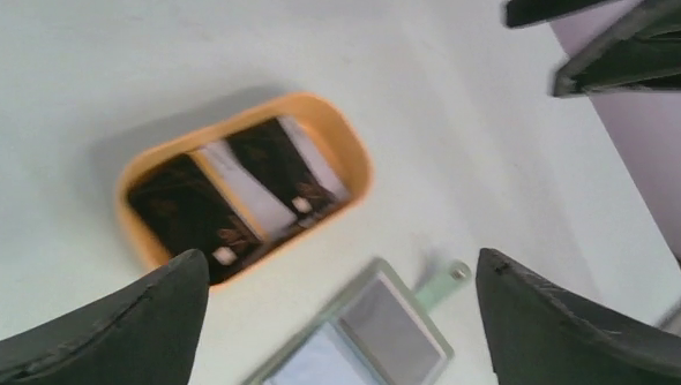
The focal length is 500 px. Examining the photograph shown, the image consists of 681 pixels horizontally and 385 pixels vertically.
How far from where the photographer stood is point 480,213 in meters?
0.50

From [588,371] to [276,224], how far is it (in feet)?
0.99

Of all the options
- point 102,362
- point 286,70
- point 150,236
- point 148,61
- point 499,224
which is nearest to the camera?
point 102,362

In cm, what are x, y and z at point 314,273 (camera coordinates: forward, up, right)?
(39.2, -6.5, -2.1)

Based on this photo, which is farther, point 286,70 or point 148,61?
point 286,70

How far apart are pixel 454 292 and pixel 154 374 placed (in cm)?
37.4

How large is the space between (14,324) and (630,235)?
0.64m

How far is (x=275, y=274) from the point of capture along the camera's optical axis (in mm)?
377

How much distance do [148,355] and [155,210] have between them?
246 mm

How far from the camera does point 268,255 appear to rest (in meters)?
0.36

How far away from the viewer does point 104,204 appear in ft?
1.11

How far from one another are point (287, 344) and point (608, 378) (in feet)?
1.02

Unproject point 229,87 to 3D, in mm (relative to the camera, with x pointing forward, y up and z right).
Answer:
(416, 88, -93)

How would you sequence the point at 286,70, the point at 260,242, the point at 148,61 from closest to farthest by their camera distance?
the point at 260,242 < the point at 148,61 < the point at 286,70

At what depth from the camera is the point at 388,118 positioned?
0.49 metres

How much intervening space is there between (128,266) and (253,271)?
0.283 feet

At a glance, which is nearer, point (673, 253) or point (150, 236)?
point (150, 236)

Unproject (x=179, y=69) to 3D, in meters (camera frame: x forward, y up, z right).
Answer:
(0.400, 0.098, -0.129)

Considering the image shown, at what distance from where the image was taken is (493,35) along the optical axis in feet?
2.03

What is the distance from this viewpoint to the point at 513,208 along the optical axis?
0.53 metres

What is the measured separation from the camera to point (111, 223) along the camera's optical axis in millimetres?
336

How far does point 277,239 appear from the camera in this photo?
1.202 feet

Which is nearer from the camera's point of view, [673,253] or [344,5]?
[344,5]
